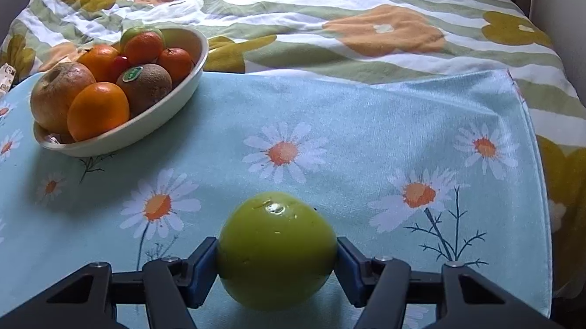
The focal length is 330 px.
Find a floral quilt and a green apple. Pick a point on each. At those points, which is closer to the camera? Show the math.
Floral quilt: pixel (357, 12), depth ≈ 76.3 cm
Green apple: pixel (276, 252), depth ≈ 11.4 cm
Comparison: 11.4 < 76.3
Closer to the camera: green apple
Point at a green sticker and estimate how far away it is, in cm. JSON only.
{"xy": [132, 74], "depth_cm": 26.5}
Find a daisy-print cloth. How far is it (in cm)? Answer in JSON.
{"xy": [357, 125], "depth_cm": 24.0}
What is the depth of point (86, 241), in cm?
20.7
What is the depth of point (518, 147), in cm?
19.1
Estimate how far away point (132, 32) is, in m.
0.31
